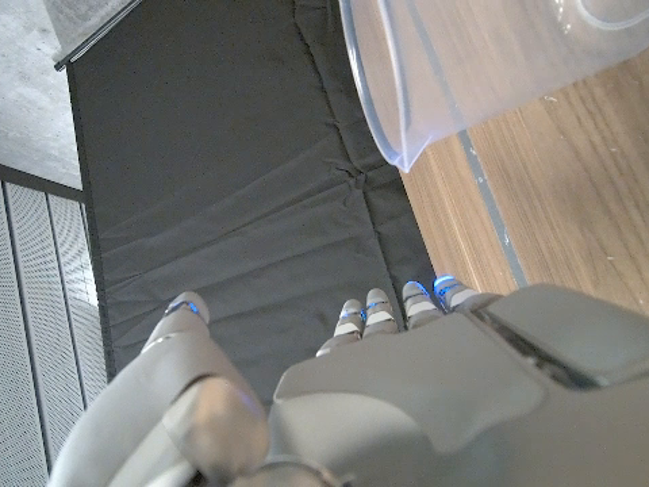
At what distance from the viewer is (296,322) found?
0.587 meters

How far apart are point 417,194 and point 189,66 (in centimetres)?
56.5

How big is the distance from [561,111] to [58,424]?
1.405m

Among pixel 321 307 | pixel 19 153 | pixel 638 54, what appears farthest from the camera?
pixel 19 153

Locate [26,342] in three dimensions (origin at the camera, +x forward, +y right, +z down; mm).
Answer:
(876, -995, 305)

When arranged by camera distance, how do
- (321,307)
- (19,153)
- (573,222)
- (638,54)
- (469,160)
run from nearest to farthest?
(638,54) < (573,222) < (469,160) < (321,307) < (19,153)

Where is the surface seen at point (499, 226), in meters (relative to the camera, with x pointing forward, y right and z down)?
(0.254, 0.134, -0.012)

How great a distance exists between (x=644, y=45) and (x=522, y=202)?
0.108 meters

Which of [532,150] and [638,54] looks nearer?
[638,54]

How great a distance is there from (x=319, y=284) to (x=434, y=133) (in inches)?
18.84

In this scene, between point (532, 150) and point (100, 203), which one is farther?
point (100, 203)

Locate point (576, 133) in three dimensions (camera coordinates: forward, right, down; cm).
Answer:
(15.8, 11.6, -4.7)

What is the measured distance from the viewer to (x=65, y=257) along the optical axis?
105.2 cm

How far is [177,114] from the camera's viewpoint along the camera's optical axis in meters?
0.659

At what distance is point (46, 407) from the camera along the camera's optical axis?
0.883 metres

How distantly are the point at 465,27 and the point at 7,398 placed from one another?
1.328 metres

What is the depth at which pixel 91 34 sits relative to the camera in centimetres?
71.3

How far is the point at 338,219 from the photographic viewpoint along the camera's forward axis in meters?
0.574

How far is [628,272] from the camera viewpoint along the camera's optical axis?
0.517 ft

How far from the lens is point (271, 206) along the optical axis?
60.5cm

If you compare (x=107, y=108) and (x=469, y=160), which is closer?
(x=469, y=160)

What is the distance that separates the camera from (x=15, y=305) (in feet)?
2.856

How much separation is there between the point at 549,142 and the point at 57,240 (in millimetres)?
1438
